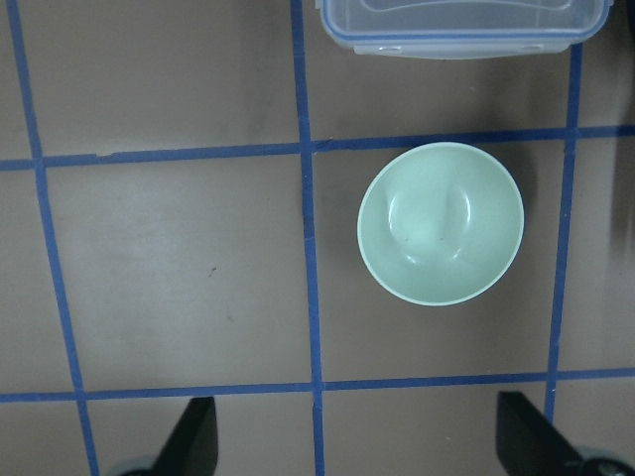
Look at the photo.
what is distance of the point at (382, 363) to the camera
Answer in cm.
46.3 cm
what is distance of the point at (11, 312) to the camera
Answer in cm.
45.4 cm
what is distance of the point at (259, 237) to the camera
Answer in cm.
43.4 cm
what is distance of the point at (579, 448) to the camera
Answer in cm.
48.4 cm
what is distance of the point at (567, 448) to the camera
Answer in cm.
11.1 cm
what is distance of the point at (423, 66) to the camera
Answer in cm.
39.7 cm
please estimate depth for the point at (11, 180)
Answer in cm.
42.3 cm
